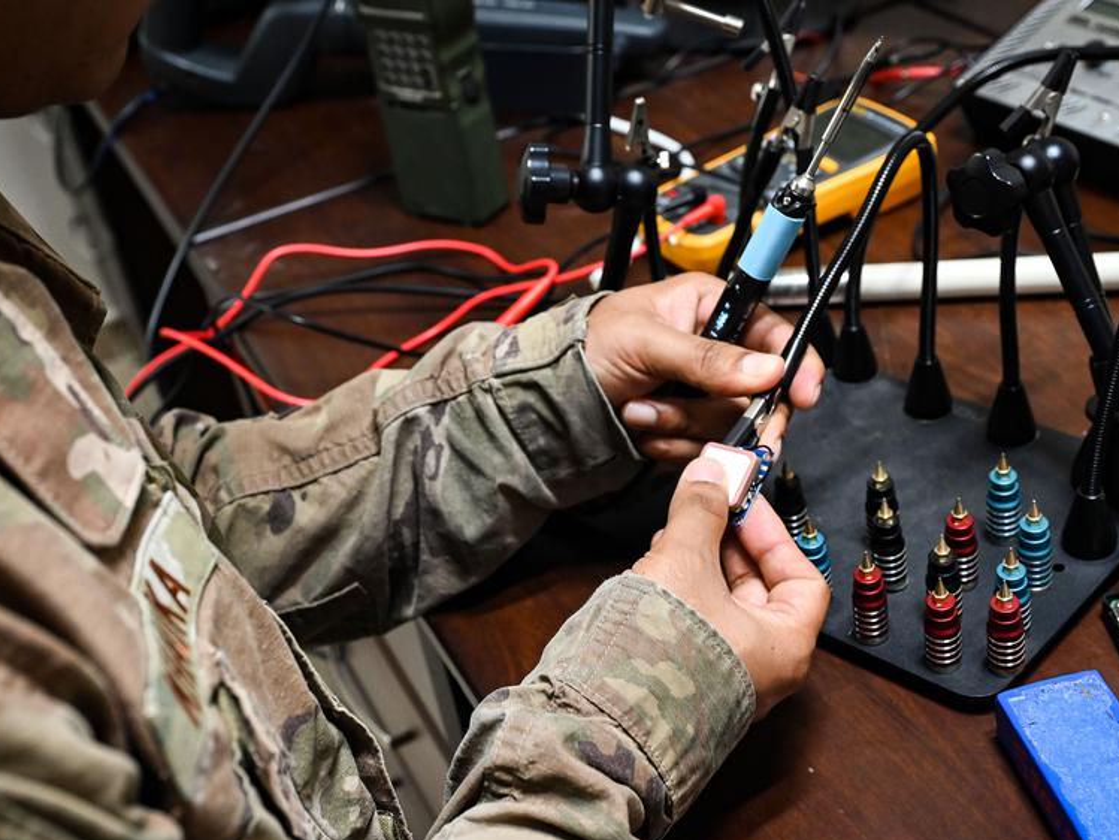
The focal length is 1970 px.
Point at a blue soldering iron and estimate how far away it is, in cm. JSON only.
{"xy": [779, 227], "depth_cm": 82.4}
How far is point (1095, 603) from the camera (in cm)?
81.9
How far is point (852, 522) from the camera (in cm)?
85.9
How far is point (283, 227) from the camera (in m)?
1.183
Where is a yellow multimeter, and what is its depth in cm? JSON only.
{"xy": [831, 183], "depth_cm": 107.5}
